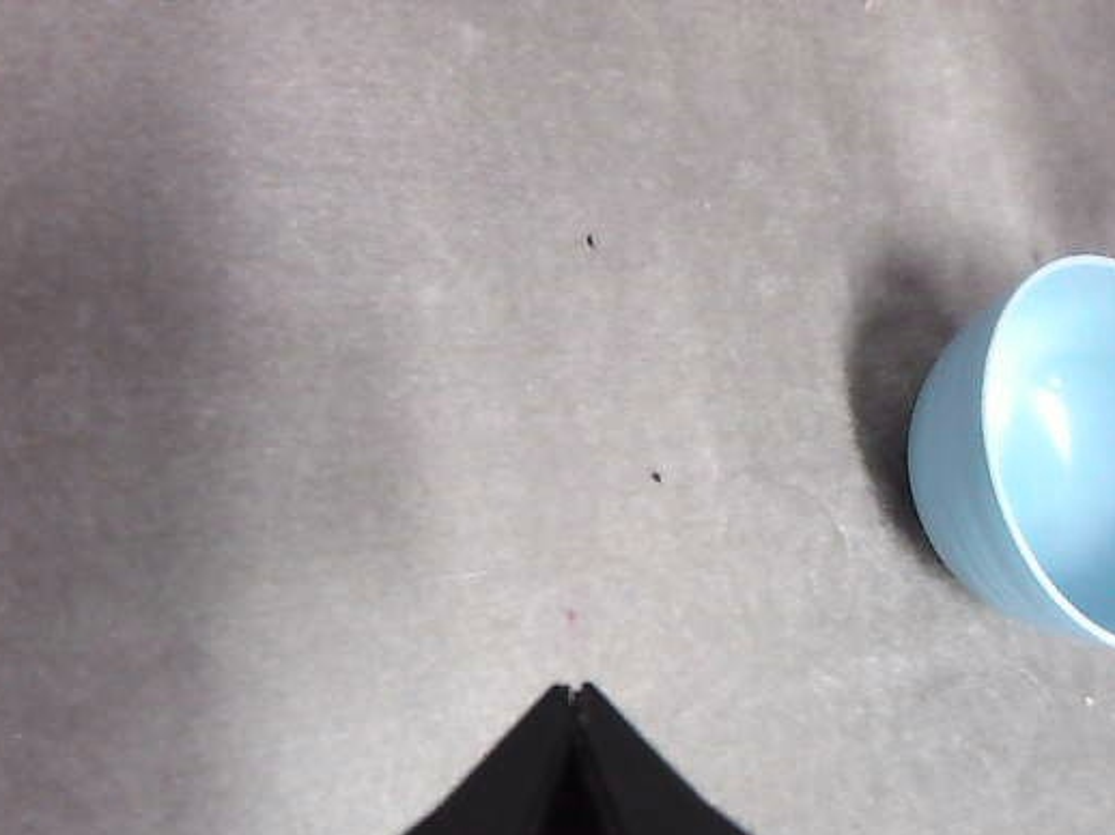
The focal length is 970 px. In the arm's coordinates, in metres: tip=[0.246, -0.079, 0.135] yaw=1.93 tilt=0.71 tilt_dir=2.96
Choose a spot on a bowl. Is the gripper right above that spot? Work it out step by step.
Bowl: at (1083, 453)
Spot straight below the gripper: (363, 754)
Gap right in the picture ≈ 0.244 m
Gap up in the picture ≈ 0.102 m
Picture right, in the arm's axes = (cos(yaw), sin(yaw)) = (cos(1.93), sin(1.93)) = (-0.352, 0.936)
Picture up, in the arm's axes = (-sin(yaw), cos(yaw)) = (-0.936, -0.352)
Move = gap right × picture right + gap up × picture up = 0.244 × (-0.352, 0.936) + 0.102 × (-0.936, -0.352) = (-0.181, 0.192) m
Goal = tip + move = (0.246, -0.079) + (-0.181, 0.192) = (0.065, 0.113) m
Distance to move = √((-0.181)² + 0.192²) = 0.264 m
Lined up (within 0.02 m)? 0.264 ≥ 0.02, so no
